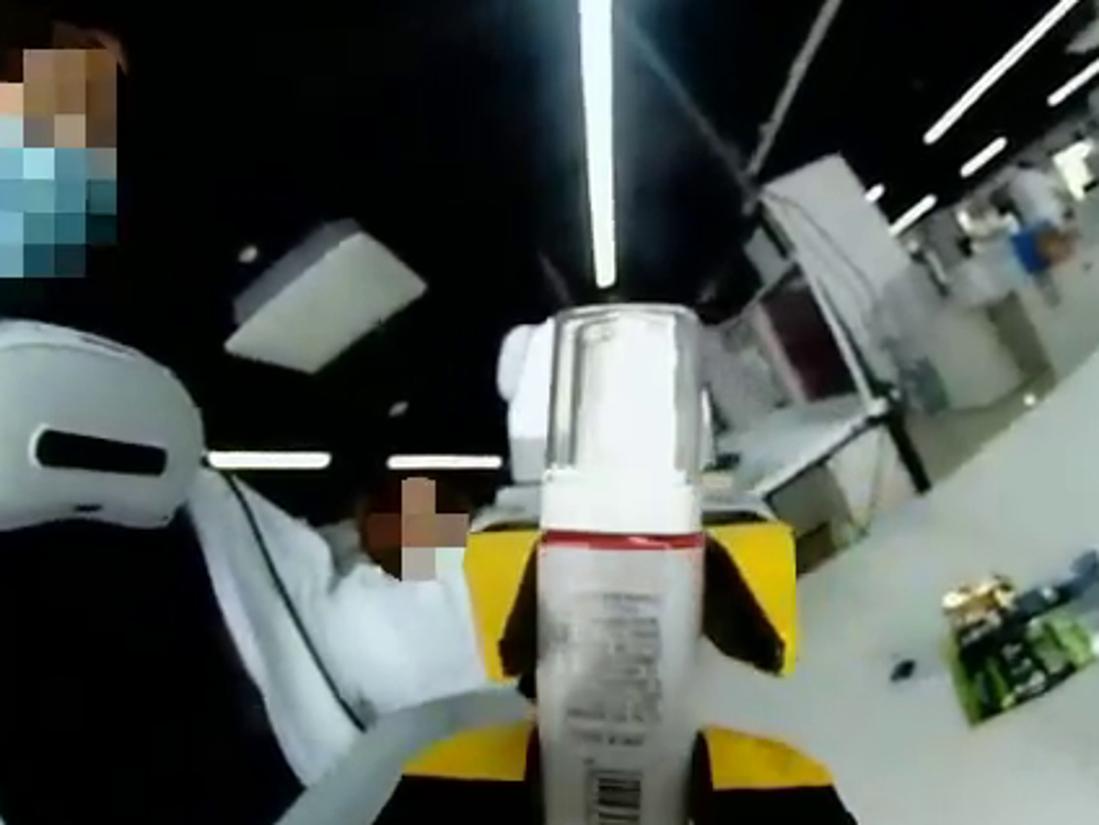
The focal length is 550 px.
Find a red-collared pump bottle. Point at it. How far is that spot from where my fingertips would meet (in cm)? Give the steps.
Where the fingertips would meet: at (668, 700), depth ≈ 12.8 cm
Red-collared pump bottle: at (620, 553), depth ≈ 9.0 cm
Ahead = object depth − fingertip depth = 9.0 − 12.8 = -3.8 cm
Right of the fingertips ≈ -1.2 cm
Down from the fingertips ≈ -4.2 cm
Total distance = √(ahead² + right² + down²) = √((-3.8)² + (-1.2)² + (-4.2)²) = 5.8 cm
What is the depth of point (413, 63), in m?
1.655
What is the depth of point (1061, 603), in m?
0.291
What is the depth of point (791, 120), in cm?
338.4
